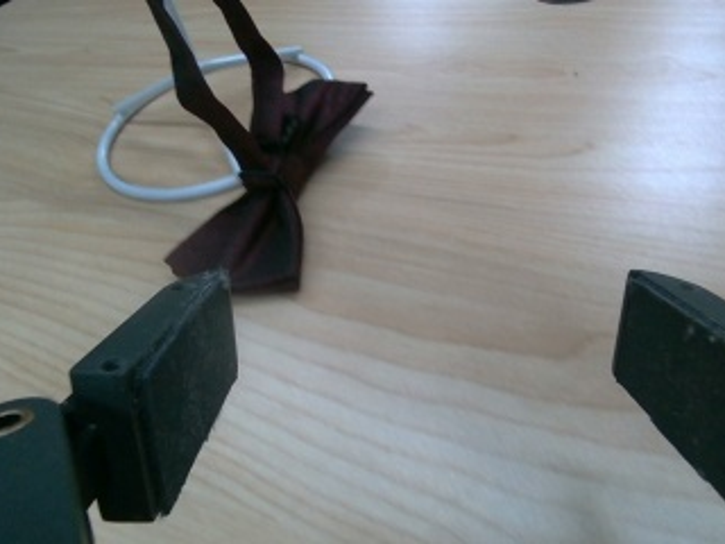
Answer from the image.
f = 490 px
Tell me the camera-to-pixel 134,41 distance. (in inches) Approx. 15.2 in
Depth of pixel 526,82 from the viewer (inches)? Approx. 9.6 in
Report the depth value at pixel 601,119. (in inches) Approx. 8.5 in
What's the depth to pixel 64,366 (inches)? Approx. 7.4 in
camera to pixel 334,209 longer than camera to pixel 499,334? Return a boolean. True
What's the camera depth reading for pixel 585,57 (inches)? Approx. 9.8 in
